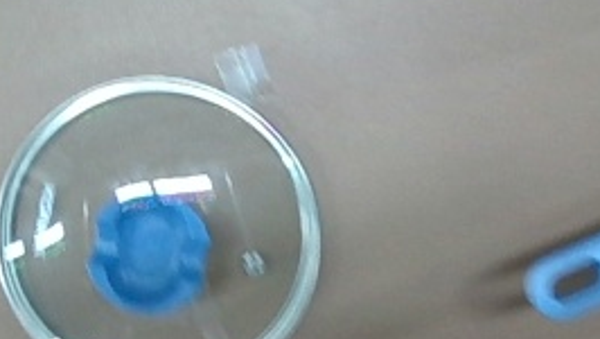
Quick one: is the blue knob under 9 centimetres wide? Yes.
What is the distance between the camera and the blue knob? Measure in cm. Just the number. 42.5
